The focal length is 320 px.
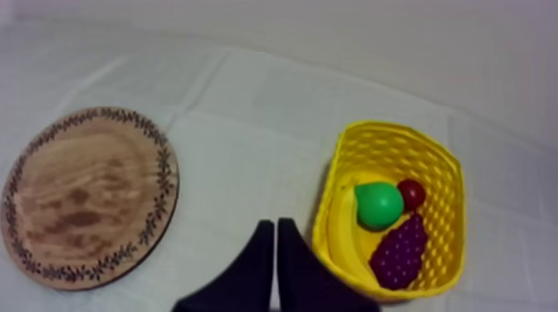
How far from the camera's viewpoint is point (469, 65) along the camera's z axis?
0.524m

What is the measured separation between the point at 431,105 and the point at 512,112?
0.635ft

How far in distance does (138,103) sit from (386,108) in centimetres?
43.7

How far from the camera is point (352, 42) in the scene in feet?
1.843

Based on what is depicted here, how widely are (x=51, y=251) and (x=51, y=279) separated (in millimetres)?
41

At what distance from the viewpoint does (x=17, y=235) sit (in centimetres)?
33.1

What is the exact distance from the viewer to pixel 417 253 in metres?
0.361

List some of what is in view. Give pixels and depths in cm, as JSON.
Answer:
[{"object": "pear", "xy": [379, 205], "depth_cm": 39.0}, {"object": "banana", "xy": [339, 229], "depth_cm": 35.7}, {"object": "yellow basket", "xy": [398, 133], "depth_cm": 40.4}]

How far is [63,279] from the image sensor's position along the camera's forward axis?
1.022 ft

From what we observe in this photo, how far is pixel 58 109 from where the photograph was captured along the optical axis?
0.472 metres

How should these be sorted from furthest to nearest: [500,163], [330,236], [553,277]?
[500,163]
[553,277]
[330,236]

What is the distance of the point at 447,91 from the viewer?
0.575 m

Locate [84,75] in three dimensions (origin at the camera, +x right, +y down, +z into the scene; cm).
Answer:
(-39.6, -15.9, 52.4)

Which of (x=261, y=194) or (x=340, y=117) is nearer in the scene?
(x=261, y=194)

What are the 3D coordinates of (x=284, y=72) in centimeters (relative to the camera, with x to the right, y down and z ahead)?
(-0.7, -15.6, 58.2)

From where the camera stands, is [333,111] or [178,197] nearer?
[178,197]

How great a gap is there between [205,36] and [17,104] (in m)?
0.418

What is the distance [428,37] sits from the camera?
1.686 ft
